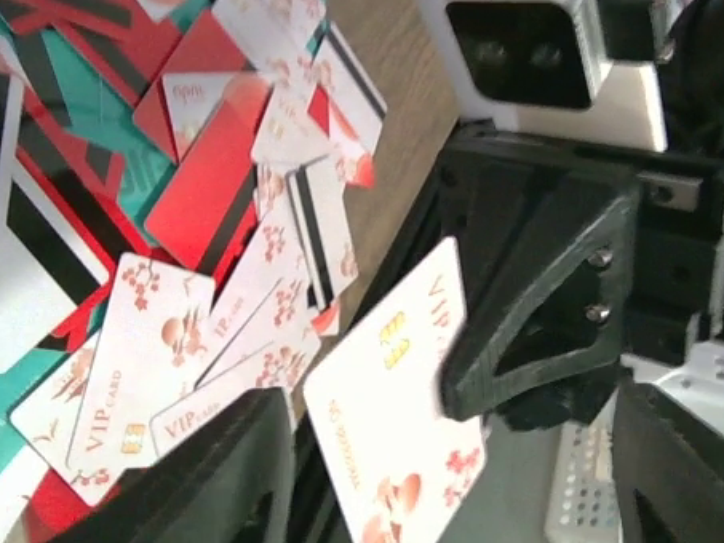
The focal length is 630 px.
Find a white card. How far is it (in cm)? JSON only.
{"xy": [151, 356], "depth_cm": 27.3}
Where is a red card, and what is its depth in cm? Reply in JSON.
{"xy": [202, 219], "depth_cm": 30.7}
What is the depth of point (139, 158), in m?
0.283
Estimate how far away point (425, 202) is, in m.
0.536
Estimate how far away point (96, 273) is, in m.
0.254
